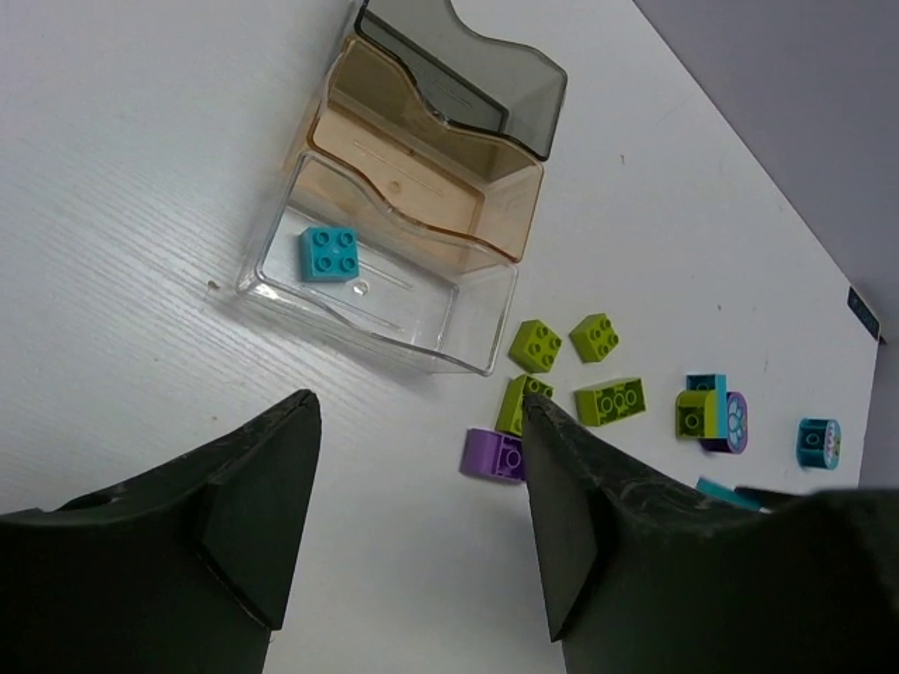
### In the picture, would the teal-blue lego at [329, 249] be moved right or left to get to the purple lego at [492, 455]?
right

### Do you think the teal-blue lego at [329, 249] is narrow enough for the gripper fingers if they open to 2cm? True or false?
false

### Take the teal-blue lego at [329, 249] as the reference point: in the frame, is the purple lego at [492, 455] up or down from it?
down

